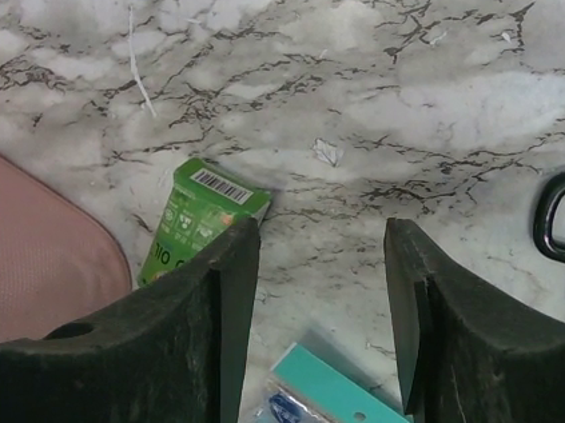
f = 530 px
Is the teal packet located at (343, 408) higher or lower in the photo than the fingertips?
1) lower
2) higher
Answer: 1
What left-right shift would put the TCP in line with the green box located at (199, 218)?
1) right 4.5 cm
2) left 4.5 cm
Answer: 2
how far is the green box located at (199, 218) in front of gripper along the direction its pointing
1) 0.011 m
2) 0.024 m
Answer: 2
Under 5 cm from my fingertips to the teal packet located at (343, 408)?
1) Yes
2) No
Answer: 2
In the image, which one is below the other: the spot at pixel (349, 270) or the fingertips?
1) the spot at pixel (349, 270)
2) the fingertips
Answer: 1
